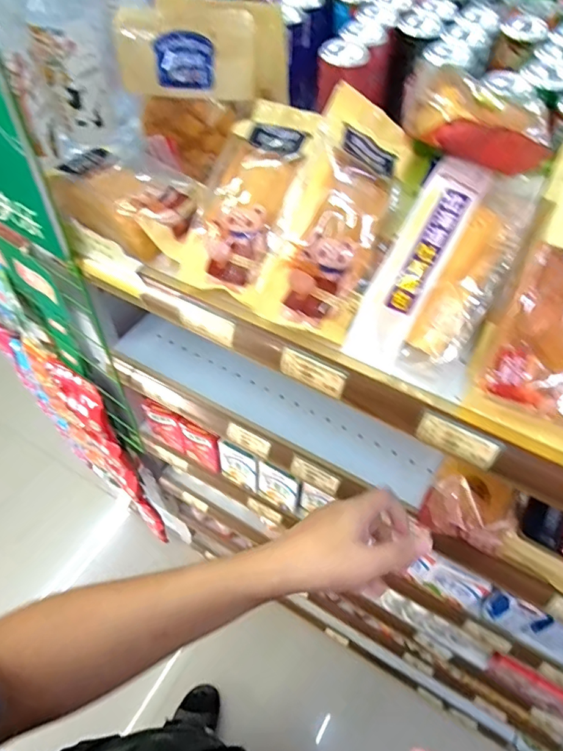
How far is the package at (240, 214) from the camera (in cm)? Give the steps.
Edge pixels: (287, 105), (211, 289)
Physical span ≈ 18.8 cm
Span in the image = √((287 − 211)² + (289 − 105)²) = 199 px
Focal length ≈ 490 px
Depth = focal length × physical span ÷ span in the image = 490 × 18.8 ÷ 199 = 46.3 cm
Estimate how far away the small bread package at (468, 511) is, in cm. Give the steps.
Edge pixels: (428, 489), (515, 528)
Physical span ≈ 10.0 cm
Span in the image = √((515 − 428)² + (528 − 489)²) = 95 px
Depth = focal length × physical span ÷ span in the image = 490 × 10.0 ÷ 95 = 51.6 cm
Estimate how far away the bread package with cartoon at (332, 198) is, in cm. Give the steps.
Edge pixels: (376, 106), (288, 327)
Physical span ≈ 20.3 cm
Span in the image = √((376 − 288)² + (327 − 106)²) = 238 px
Depth = focal length × physical span ÷ span in the image = 490 × 20.3 ÷ 238 = 41.8 cm
